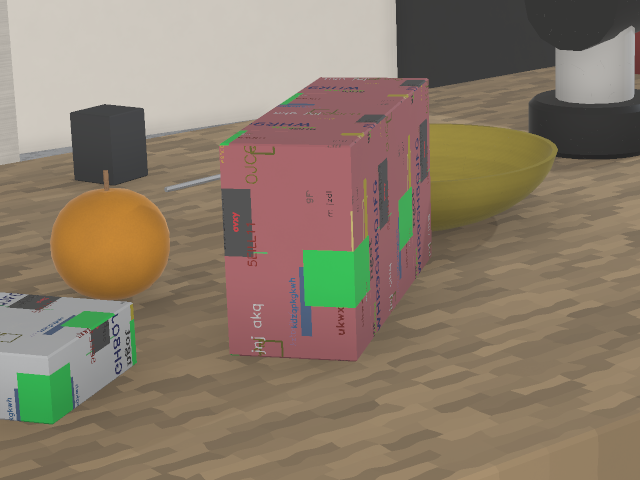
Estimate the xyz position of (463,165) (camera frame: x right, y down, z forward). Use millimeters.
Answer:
(89, -46, 1046)

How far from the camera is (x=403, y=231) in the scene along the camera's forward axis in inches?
32.81

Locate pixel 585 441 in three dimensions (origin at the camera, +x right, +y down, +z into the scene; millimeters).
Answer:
(102, 78, 653)

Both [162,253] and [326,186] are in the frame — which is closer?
[326,186]

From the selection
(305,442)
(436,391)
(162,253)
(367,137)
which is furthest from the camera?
(162,253)

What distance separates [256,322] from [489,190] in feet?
0.703

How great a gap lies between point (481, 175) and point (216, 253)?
0.630 feet

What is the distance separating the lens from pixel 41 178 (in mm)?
1132

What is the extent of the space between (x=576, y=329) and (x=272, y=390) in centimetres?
15.4

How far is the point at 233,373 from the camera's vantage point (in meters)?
0.737

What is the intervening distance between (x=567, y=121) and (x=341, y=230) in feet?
1.408

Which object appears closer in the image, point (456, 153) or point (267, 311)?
point (267, 311)

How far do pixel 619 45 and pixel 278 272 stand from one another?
46.3 centimetres

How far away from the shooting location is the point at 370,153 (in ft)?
2.486

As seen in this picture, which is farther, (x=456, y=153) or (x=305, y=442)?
(x=456, y=153)

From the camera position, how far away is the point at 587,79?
113.1cm

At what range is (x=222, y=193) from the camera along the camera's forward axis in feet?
2.430

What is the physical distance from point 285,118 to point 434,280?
0.133 meters

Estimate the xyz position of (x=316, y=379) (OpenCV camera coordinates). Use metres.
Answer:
(-0.002, 0.060, 0.725)

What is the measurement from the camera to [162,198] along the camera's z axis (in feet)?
3.488

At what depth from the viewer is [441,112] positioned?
4.303ft

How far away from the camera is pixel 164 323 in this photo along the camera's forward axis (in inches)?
31.90

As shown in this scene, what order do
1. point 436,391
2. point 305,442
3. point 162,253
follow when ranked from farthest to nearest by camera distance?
1. point 162,253
2. point 436,391
3. point 305,442
